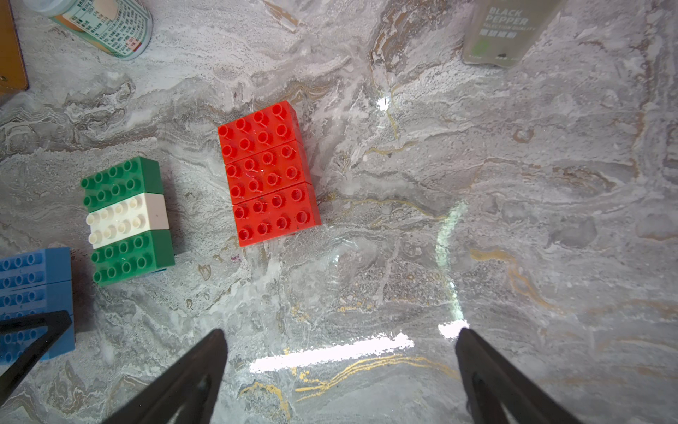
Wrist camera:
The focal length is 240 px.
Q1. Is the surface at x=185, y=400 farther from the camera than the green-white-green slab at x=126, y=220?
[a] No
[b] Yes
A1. a

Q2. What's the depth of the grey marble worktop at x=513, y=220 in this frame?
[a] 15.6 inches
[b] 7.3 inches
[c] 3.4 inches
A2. b

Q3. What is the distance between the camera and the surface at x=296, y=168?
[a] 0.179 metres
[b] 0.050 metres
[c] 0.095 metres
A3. a

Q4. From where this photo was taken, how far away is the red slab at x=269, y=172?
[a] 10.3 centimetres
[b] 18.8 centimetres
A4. b

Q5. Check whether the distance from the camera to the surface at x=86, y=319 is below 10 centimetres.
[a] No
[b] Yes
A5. a

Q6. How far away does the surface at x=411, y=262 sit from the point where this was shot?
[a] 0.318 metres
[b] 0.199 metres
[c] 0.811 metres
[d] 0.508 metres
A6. b

